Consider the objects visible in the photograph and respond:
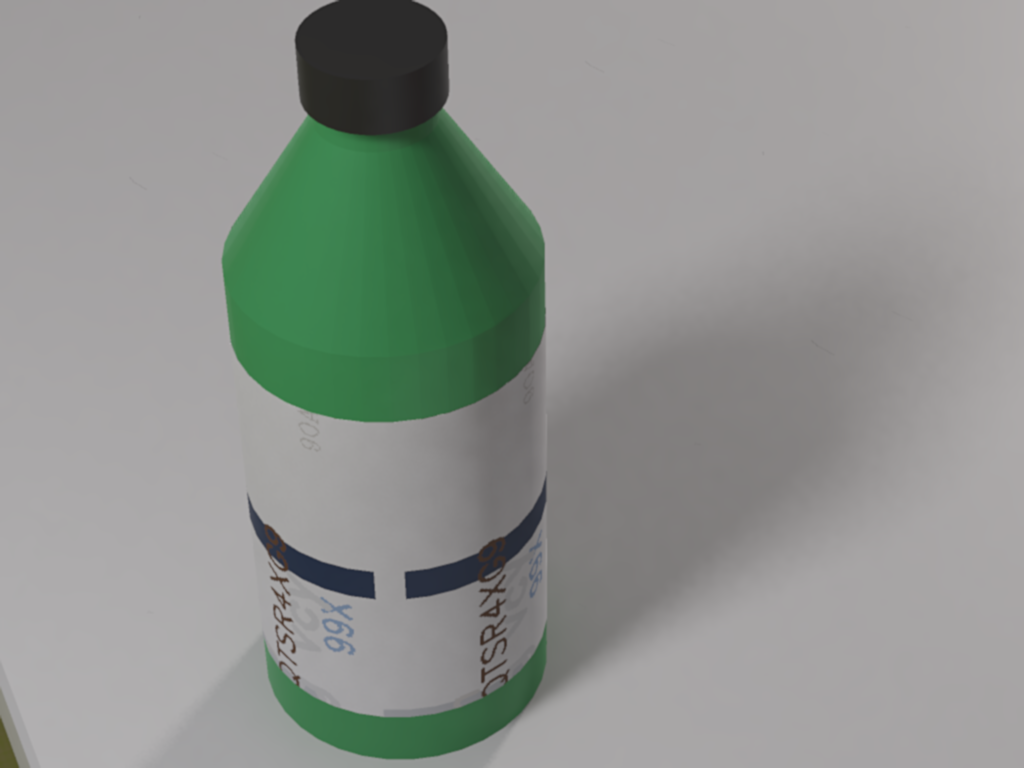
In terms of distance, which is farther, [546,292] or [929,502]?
[546,292]

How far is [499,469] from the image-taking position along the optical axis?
53.7cm

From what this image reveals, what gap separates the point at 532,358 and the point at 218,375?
0.18 meters

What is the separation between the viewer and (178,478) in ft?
2.16

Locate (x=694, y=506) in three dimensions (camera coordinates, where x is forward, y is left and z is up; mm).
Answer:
(647, -47, -31)

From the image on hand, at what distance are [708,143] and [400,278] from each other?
0.28 metres

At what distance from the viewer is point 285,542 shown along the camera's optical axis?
55.1 cm

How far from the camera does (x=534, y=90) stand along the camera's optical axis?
789 mm

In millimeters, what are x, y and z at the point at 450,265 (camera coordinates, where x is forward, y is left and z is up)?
(504, 12, 24)

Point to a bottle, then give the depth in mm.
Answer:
[391, 401], 512 mm

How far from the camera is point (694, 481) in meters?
0.65

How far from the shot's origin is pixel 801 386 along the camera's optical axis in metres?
0.68

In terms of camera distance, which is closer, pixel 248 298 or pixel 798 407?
pixel 248 298

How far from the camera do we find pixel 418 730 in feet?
1.90

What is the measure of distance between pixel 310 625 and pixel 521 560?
1.94 inches

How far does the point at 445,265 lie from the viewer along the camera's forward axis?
0.50m

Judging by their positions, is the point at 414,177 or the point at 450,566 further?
the point at 450,566
